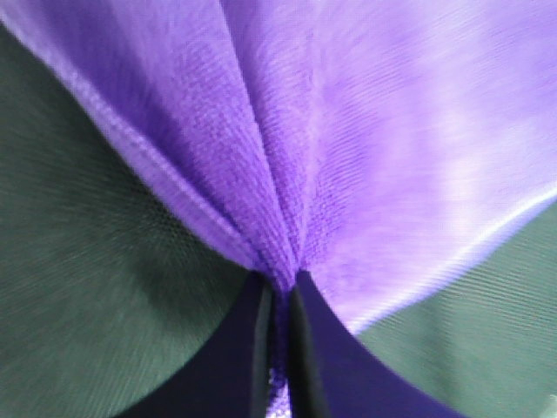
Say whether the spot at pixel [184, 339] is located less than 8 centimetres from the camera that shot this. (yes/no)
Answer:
No.
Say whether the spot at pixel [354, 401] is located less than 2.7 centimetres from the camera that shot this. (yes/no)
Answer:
No.
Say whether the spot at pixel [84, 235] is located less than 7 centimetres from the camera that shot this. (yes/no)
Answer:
No.
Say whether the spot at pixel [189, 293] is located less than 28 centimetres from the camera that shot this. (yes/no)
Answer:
Yes.
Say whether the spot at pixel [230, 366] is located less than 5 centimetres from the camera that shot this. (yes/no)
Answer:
No.
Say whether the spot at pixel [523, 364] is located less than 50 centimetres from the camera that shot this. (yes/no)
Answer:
Yes.
